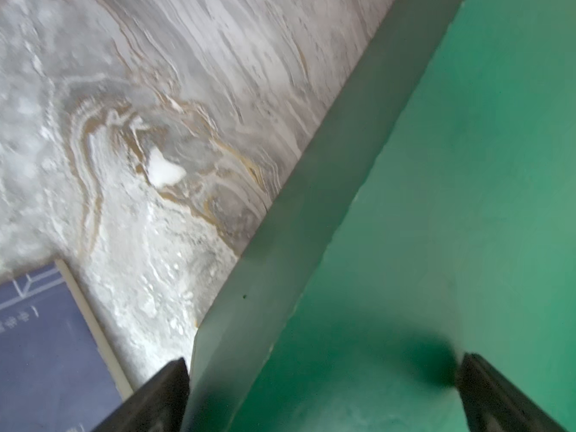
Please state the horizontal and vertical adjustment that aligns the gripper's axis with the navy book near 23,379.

0.148 m left, 0.047 m down.

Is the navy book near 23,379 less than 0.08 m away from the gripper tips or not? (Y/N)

N.

